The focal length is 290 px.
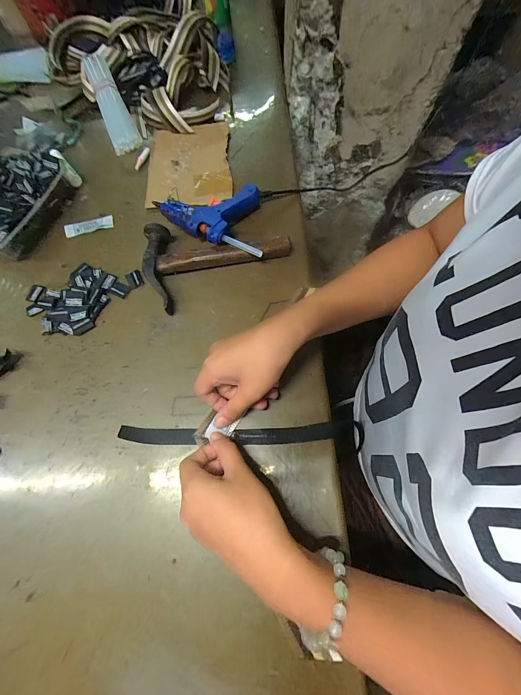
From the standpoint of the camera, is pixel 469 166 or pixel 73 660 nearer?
pixel 73 660

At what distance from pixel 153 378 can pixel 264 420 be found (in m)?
0.135

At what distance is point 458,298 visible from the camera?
18.9cm

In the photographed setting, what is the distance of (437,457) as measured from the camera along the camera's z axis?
18.5cm

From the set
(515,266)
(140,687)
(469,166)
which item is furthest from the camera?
(469,166)

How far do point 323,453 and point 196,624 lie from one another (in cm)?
17.9

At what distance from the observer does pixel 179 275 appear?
37.1 centimetres

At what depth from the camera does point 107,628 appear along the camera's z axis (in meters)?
0.245

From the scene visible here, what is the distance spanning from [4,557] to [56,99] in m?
0.692

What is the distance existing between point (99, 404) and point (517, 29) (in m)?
1.044

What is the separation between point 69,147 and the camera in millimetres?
481

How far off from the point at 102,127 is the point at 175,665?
27.70 inches

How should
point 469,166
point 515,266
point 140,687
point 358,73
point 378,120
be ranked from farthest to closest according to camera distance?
point 469,166
point 378,120
point 358,73
point 140,687
point 515,266

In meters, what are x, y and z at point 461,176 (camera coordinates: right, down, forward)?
(0.441, -0.375, 0.627)

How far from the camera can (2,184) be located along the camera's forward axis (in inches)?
15.72

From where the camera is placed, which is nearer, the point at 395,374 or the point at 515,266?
the point at 515,266

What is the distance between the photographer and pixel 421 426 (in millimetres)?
204

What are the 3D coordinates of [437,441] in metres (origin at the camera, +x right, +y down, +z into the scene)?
(0.117, 0.062, 0.188)

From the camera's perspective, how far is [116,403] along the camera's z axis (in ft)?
1.031

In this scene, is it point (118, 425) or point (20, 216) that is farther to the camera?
point (20, 216)

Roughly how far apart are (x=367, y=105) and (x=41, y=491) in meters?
0.630

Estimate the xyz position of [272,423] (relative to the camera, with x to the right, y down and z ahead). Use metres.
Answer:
(0.013, 0.079, 0.299)

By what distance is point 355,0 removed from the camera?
1.041 ft
